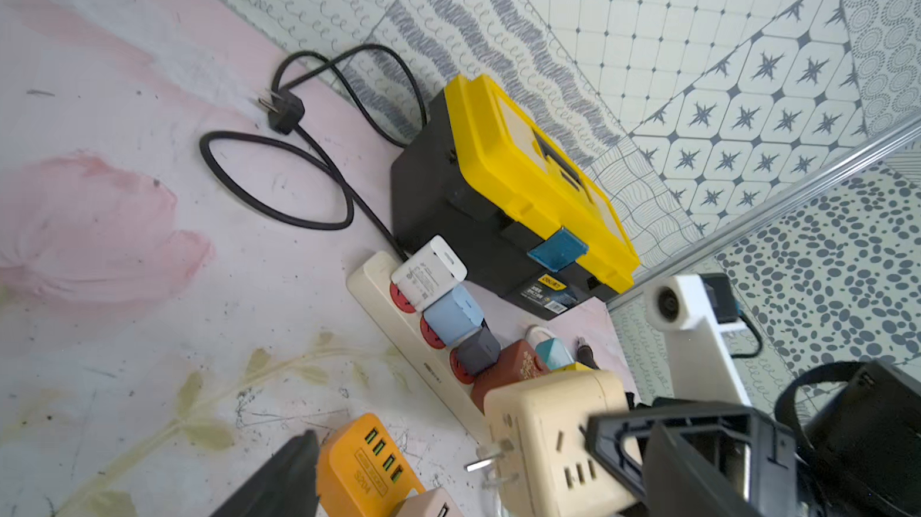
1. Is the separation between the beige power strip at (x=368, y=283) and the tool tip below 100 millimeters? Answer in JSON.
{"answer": false}
